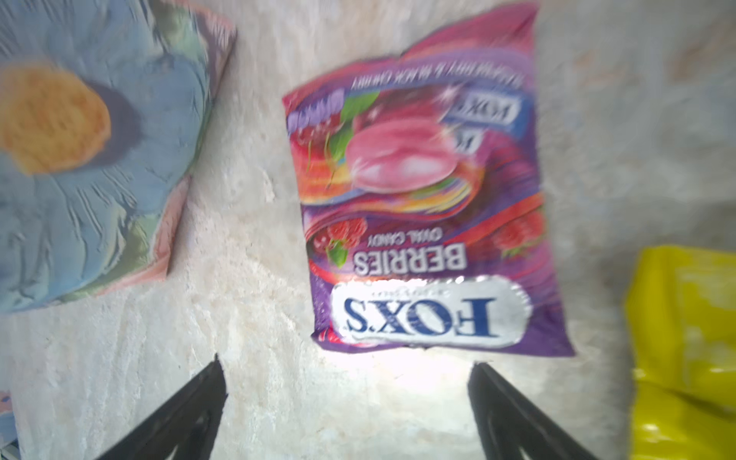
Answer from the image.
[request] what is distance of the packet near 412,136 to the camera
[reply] 0.118 m
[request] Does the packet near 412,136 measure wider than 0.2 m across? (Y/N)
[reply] N
